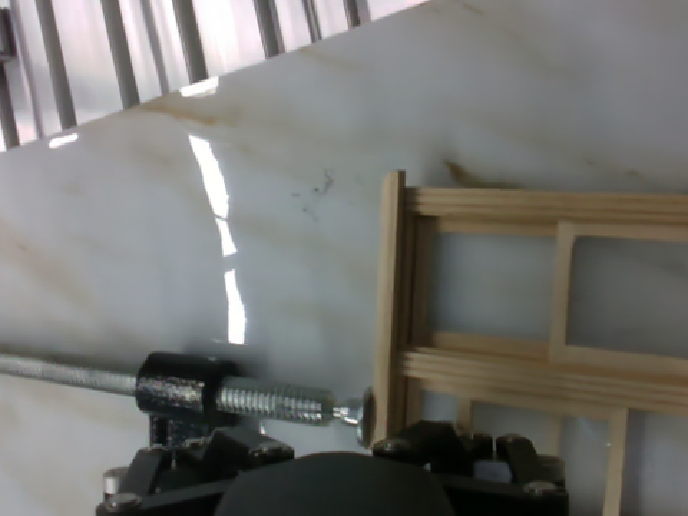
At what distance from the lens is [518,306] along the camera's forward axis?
9.63 inches

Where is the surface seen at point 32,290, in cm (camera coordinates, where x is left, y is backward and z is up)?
(16.5, -34.5, -1.7)

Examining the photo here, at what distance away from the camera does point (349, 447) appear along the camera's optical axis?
11.03 inches

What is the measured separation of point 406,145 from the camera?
0.851 ft

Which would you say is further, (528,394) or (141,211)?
(141,211)

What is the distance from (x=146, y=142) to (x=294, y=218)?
0.09 m

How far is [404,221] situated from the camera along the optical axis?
0.811ft

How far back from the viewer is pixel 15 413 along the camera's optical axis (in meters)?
0.36

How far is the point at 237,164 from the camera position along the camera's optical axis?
0.29 m

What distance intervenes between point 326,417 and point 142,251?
125 millimetres

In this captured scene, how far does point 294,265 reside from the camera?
283mm

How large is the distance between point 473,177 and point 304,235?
77 mm

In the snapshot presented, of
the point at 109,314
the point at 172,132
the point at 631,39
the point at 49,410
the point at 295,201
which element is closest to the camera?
the point at 631,39

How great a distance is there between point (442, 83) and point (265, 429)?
16.9 centimetres

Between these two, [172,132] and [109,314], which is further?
[109,314]

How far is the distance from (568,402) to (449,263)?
0.217ft

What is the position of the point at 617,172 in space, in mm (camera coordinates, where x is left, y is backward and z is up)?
(-97, -231, 30)

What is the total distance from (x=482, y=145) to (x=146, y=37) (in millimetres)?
168

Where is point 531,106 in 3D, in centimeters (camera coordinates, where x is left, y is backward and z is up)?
(-6.9, -24.0, 5.6)

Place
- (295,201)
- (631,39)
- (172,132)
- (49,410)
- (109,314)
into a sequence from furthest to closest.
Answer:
(49,410)
(109,314)
(172,132)
(295,201)
(631,39)

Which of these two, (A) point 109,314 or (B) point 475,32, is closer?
(B) point 475,32

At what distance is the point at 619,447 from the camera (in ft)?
0.78

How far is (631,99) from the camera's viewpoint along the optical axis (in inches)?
8.95
